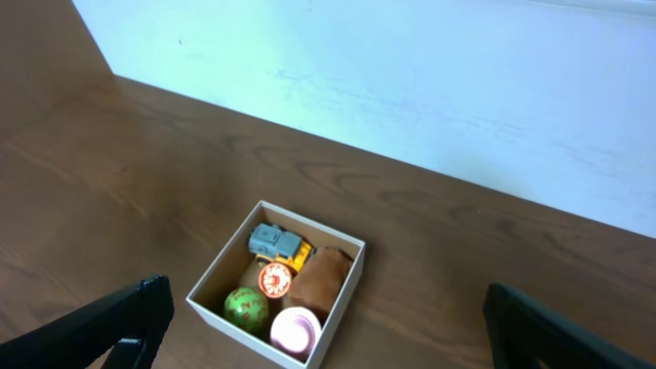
Need depth of the surface at (x=332, y=39) from the camera. (Unit: cm)
59.4 centimetres.
In this picture, how far from the camera is the surface at (x=99, y=267) in cm?
59.5 centimetres.
Depth to the surface at (x=476, y=56), please. (Unit: cm)
50.6 centimetres.
How far is the surface at (x=274, y=211) from where the picture was taken in cm?
54.4 centimetres.
Estimate how far from the lens the surface at (x=492, y=232) is. (Unit: cm)
61.1 centimetres.
Who is nearer to the camera, the surface at (x=655, y=241) or the surface at (x=229, y=133)?
The surface at (x=655, y=241).
